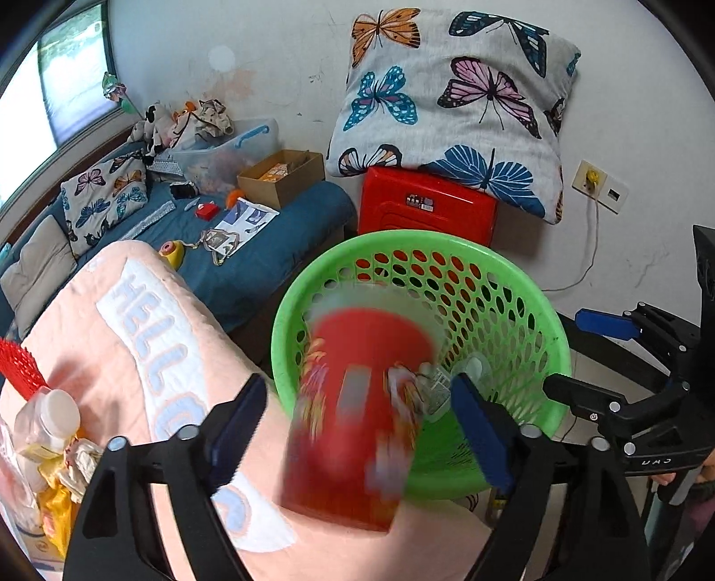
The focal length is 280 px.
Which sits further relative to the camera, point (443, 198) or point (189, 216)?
point (189, 216)

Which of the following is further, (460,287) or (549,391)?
(460,287)

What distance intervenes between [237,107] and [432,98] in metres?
0.951

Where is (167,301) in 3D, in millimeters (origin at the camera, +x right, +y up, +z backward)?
(-211, 4, -255)

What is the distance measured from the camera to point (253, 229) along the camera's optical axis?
31.79 inches

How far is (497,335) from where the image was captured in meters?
0.309

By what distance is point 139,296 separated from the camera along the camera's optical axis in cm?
26.0

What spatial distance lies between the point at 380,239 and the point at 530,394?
0.752 ft

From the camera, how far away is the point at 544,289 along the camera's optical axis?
793 mm

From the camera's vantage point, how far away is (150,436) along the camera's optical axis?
0.529ft

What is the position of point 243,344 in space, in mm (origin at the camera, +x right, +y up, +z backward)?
(-313, -111, -713)

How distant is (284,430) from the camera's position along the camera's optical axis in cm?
17.4

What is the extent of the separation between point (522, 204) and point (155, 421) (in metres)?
0.617

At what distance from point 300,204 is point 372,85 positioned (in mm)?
476

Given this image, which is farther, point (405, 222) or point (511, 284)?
point (405, 222)

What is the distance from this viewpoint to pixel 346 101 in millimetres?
566

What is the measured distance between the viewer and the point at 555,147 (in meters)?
0.397
